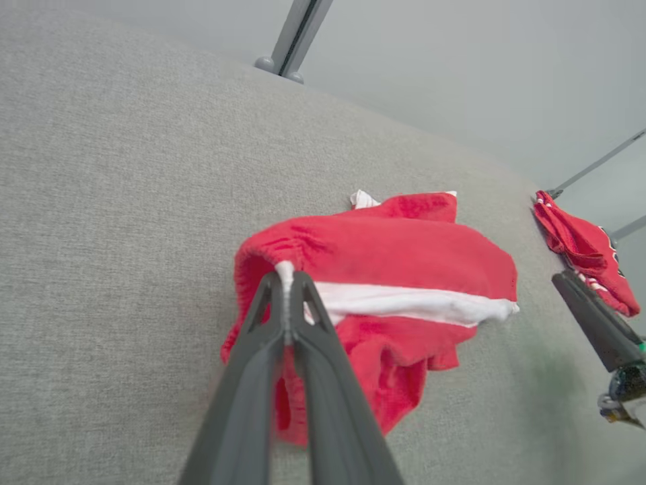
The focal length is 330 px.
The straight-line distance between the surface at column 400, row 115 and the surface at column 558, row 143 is 0.541 metres.
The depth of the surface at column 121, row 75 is 0.271 metres.
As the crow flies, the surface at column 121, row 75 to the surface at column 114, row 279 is 0.199 metres.
